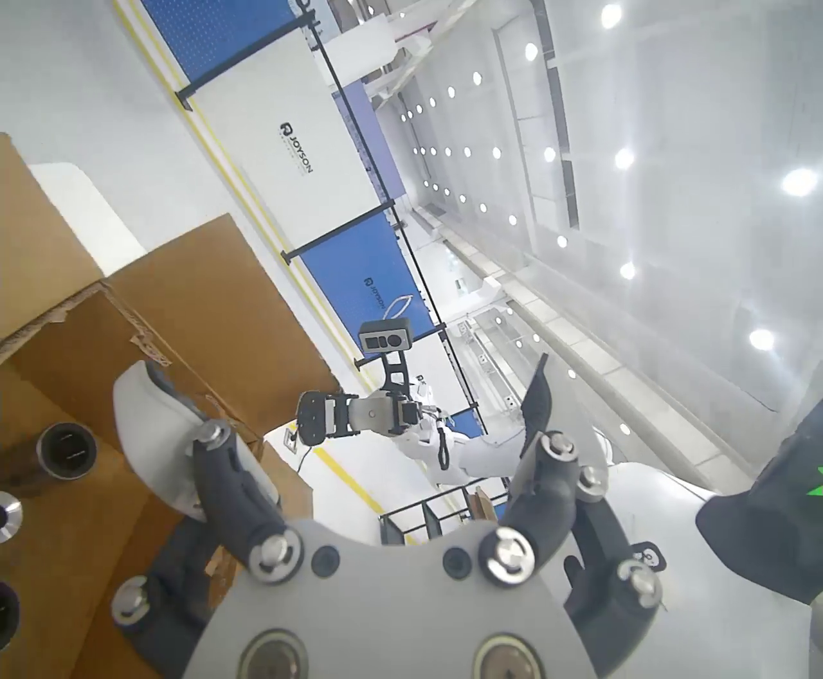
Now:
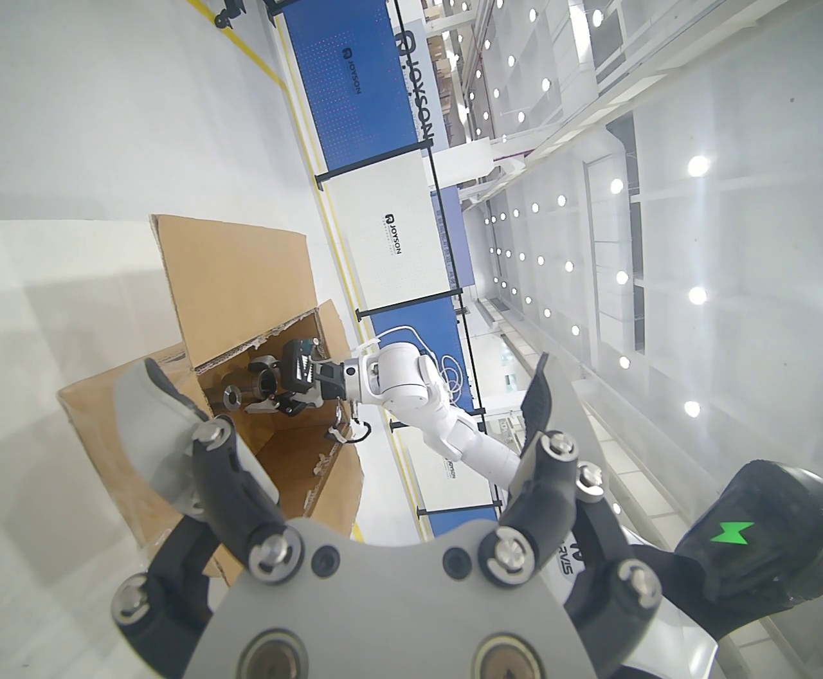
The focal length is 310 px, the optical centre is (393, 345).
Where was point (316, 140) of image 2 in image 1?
[162, 43]
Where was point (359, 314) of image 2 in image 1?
[286, 256]
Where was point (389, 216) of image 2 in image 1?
[286, 125]
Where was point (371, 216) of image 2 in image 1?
[263, 130]
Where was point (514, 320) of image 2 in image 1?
[452, 223]
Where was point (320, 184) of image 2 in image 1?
[185, 102]
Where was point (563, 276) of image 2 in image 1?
[492, 165]
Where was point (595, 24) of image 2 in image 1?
out of view
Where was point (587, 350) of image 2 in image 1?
[526, 237]
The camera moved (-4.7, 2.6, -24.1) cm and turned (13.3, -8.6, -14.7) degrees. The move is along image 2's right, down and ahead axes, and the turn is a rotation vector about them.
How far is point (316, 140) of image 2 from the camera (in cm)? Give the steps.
Match in image 1: (162, 43)
Lens distortion: too large to triangulate
Estimated depth ≈ 287.1 cm
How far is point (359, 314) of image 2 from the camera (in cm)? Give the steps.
Match in image 1: (286, 256)
Lens distortion: small
Without the rotation = (286, 256) rotated by (-13.3, 8.6, 14.7) degrees = (354, 315)
Disparity in x = 354 - 359 = -5 px, too small to triangulate
Estimated depth ≈ 331.7 cm
